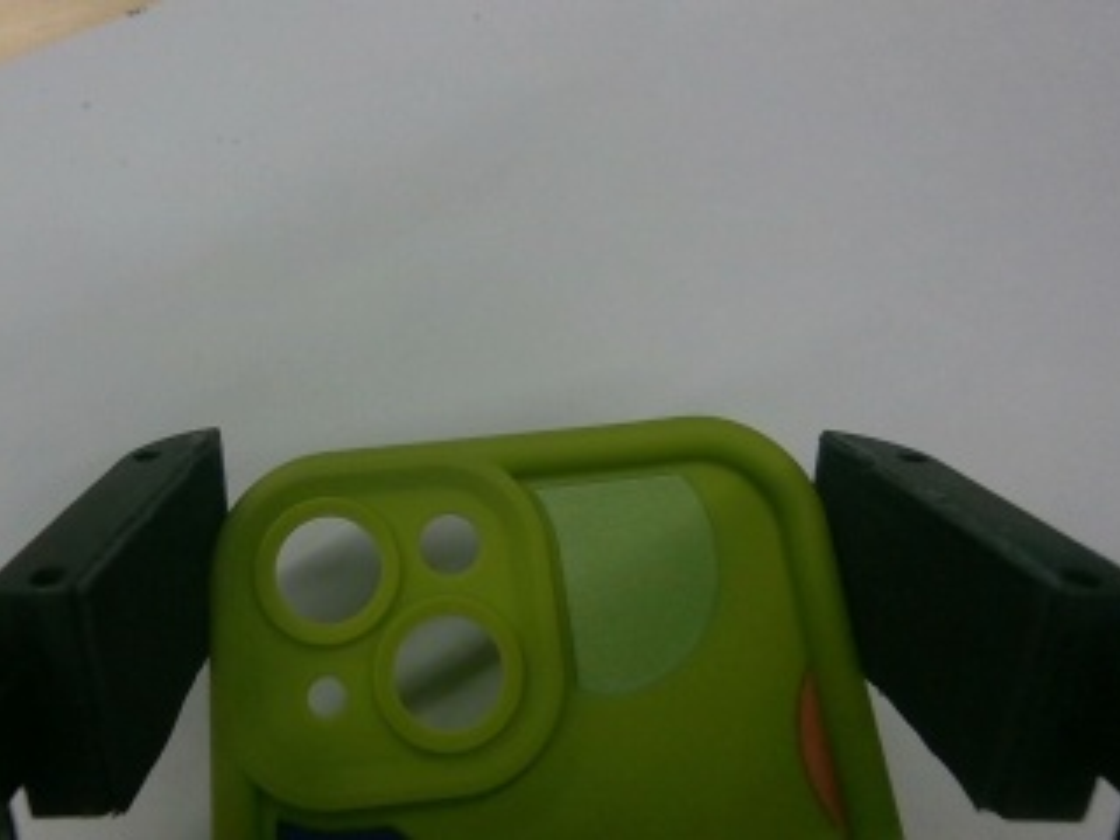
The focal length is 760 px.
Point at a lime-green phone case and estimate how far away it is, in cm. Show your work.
Pixel: (533, 638)
Endpoints: (215, 630), (848, 630)
Size in pixels = 848 − 215 = 633 px
True size ≈ 7.2 cm
Distance from the camera = focal length × true size / size in pixels = 760 × 7.2 / 633 = 8.6 cm
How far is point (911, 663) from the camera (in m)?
0.08
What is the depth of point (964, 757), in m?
0.07
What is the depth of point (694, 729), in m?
0.08
